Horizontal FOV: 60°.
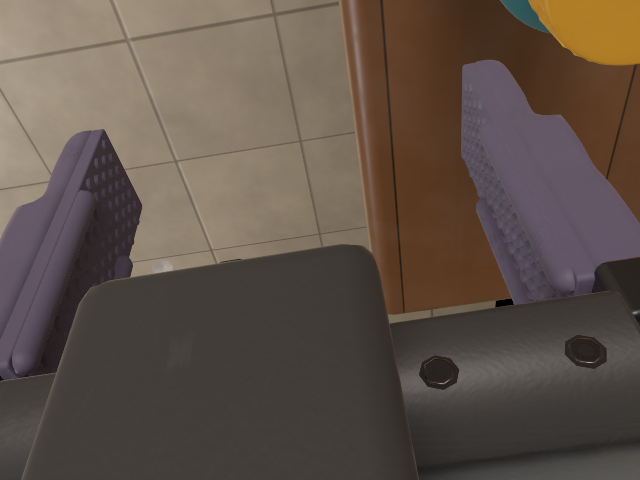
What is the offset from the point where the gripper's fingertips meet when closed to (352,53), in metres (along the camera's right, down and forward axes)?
(0.026, -0.074, 0.150)

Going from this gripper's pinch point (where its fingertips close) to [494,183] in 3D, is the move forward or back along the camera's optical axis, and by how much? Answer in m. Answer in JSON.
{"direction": "back", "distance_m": 0.026}

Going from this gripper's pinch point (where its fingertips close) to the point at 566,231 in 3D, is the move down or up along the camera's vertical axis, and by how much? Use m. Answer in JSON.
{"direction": "down", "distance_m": 0.026}

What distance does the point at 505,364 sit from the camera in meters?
0.068

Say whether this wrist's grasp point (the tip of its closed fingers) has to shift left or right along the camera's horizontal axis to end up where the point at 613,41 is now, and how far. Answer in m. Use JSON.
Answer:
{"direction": "right", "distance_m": 0.095}

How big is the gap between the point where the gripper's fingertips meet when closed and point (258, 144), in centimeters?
117.6

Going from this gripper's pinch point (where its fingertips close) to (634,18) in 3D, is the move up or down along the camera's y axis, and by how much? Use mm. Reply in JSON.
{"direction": "up", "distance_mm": 36}

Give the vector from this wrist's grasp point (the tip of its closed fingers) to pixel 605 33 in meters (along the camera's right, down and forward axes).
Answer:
(0.092, -0.033, 0.008)

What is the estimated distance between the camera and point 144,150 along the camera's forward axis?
130.0cm

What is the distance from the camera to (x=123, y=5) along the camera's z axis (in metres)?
1.074

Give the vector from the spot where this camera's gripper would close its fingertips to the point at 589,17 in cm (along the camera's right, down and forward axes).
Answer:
(8.5, -3.6, 0.4)

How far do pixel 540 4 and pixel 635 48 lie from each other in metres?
0.033

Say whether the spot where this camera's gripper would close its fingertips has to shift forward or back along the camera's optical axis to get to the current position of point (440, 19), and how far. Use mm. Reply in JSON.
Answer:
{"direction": "forward", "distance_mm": 135}

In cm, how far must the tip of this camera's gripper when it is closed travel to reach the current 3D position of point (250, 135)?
116.3

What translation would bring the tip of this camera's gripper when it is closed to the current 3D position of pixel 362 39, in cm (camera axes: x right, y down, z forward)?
(3.1, -7.9, 14.1)

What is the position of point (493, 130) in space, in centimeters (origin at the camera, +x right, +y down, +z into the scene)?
(3.7, -2.4, 12.1)

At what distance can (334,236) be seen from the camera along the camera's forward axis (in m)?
1.523

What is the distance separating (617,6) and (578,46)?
1.4cm

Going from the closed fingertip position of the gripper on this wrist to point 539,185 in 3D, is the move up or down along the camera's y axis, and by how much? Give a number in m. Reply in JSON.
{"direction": "down", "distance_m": 0.017}

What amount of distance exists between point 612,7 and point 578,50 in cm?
1.4
